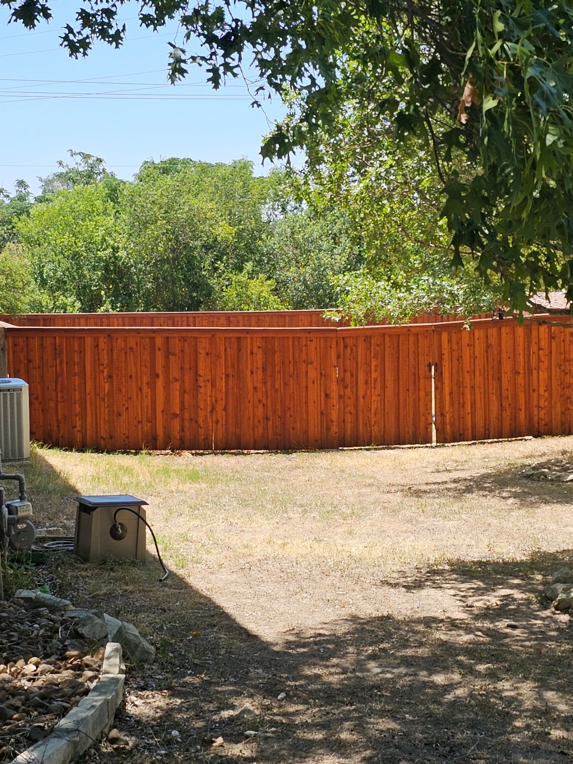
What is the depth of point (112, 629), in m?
4.26
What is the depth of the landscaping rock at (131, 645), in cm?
407.4
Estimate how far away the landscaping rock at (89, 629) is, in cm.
418.4
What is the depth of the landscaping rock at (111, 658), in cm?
376.2
